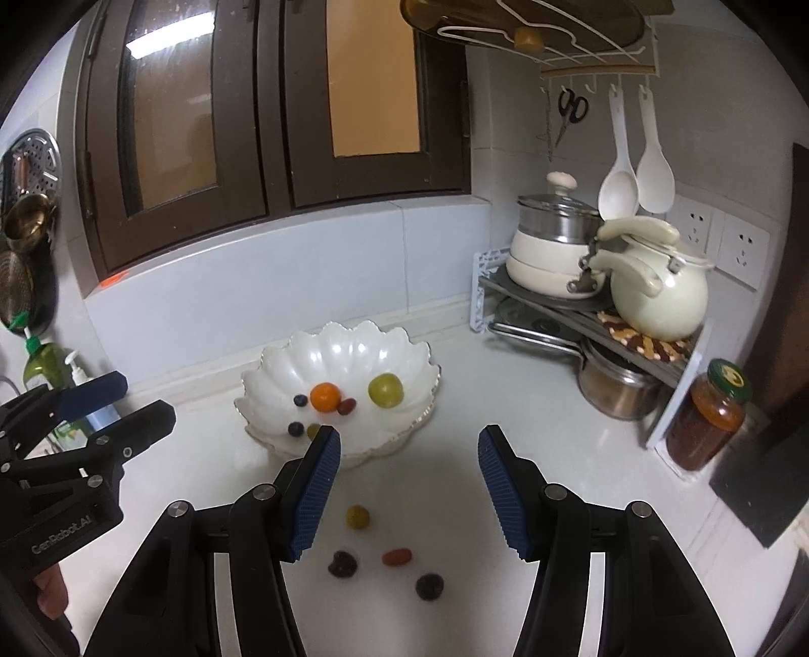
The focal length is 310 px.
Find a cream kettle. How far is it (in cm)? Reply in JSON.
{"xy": [658, 293], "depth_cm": 25.1}
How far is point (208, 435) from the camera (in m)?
0.401
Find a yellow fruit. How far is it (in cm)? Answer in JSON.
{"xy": [358, 517], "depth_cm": 28.5}
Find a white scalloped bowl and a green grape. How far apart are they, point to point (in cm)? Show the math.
White scalloped bowl: pixel (273, 374), depth ≈ 46.0 cm
Green grape: pixel (386, 389), depth ≈ 41.9 cm
Offset in the image plane ≈ 18.3 cm
Depth offset = 46.0 - 41.9 = 4.1 cm
Distance = sqrt(offset in the image plane^2 + depth offset^2) = sqrt(18.3^2 + 4.1^2) = 18.8 cm
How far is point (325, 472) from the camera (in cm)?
9.7
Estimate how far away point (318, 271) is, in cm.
48.2
